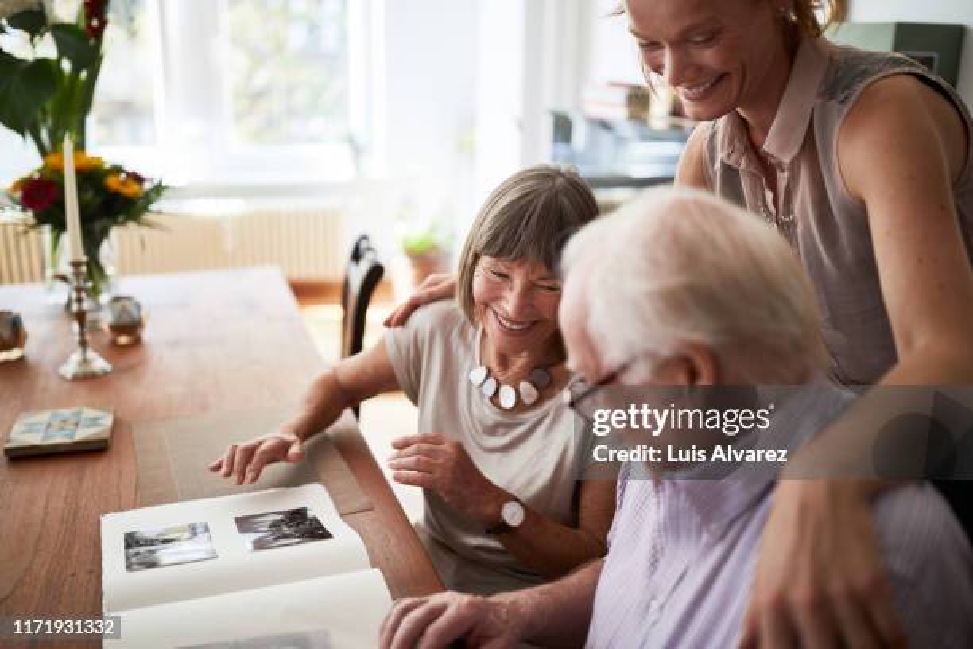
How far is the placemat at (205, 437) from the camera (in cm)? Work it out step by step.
Opposite edges: (137, 493), (371, 503)
Actual size: about 37.5 cm
Apparent size = sqrt((371 - 137)^2 + (503 - 493)^2) = 234 px
Focal length: about 920 px
Depth = focal length * actual size / apparent size = 920 * 37.5 / 234 = 147.4 cm
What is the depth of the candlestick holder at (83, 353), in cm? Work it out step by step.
Opposite edges: (72, 261), (102, 376)
Actual size: about 24.8 cm
Apparent size = sqrt((102 - 72)^2 + (376 - 261)^2) = 119 px
Depth = focal length * actual size / apparent size = 920 * 24.8 / 119 = 191.7 cm
